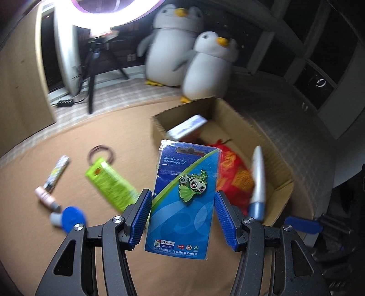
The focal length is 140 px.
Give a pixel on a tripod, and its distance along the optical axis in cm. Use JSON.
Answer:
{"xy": [91, 75], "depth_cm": 24.4}

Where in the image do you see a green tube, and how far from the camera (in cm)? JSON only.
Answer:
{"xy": [109, 182], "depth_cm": 20.4}

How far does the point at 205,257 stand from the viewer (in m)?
0.10

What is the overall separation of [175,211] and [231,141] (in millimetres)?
249

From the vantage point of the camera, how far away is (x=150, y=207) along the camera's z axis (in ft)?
0.36

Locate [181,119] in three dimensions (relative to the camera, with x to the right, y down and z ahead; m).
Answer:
(-0.005, -0.073, 0.282)

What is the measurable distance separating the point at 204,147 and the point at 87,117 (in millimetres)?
310

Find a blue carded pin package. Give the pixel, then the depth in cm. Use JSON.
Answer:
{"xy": [179, 227], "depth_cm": 10.7}

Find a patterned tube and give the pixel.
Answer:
(54, 175)

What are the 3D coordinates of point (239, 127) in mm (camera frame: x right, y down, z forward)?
(123, -61, 289)

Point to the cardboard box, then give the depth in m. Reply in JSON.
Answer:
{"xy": [283, 189], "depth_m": 0.240}

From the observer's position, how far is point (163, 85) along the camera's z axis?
401 mm

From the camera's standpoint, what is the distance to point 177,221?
109 millimetres

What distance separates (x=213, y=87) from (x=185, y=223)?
11.72 inches

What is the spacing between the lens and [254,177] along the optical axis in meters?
0.22

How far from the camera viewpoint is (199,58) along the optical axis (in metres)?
0.26

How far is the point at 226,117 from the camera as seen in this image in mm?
304

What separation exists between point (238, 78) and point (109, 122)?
0.61 meters

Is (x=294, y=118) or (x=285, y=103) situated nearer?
(x=294, y=118)

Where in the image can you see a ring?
(101,153)

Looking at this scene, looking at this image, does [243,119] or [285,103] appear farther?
[285,103]

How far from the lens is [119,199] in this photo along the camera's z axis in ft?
0.64

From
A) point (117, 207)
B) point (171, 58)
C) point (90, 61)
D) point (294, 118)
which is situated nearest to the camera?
point (117, 207)
